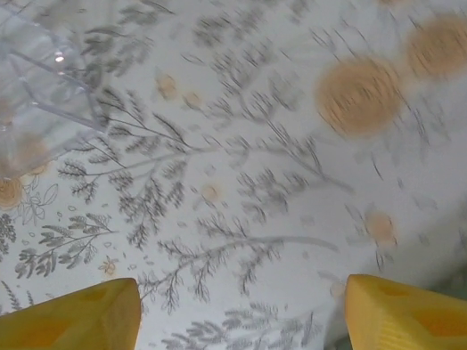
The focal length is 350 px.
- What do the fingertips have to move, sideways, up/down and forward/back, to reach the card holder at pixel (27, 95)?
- To get to the card holder at pixel (27, 95): 148 millimeters left, 11 millimeters up and 171 millimeters forward.
